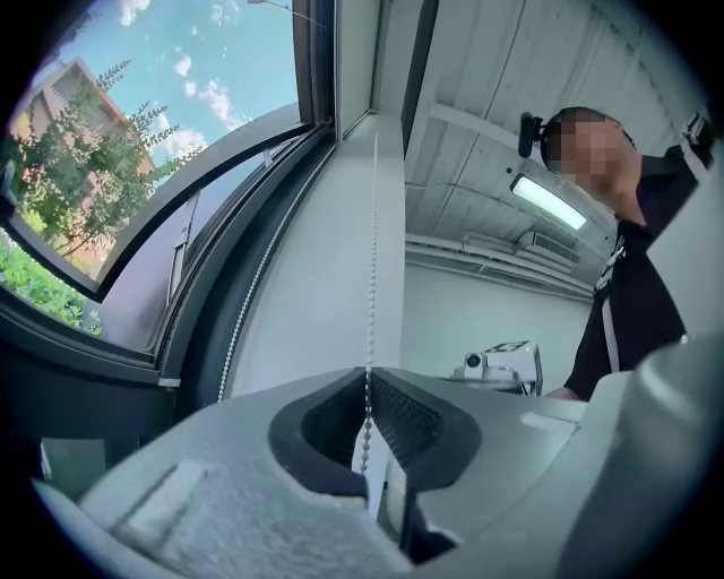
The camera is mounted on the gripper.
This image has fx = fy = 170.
(1) The point at (341, 325) or the point at (511, 206), farther from camera? Reply in plain English.
Solution: Of the point at (341, 325) and the point at (511, 206), the more distant from the viewpoint is the point at (511, 206).
(2) need distance the point at (291, 303) to the point at (396, 192)
Reply in plain English.
Solution: A string stretched from the point at (291, 303) to the point at (396, 192) would measure 33.3 cm.
(3) Check if the point at (396, 192) is closer to camera than the point at (333, 330). Write 1 for yes and 0 for no.
Solution: 0
(4) Given the point at (484, 371) and the point at (438, 258), return the one closer to the camera. Reply in plain English.
Solution: Looking at the point at (484, 371) and the point at (438, 258), the camera sits closer to the point at (484, 371).
(5) Give me the depth of the point at (291, 303). Reply in plain English.
Solution: Looking through the camera, the point at (291, 303) is about 23.7 cm away.
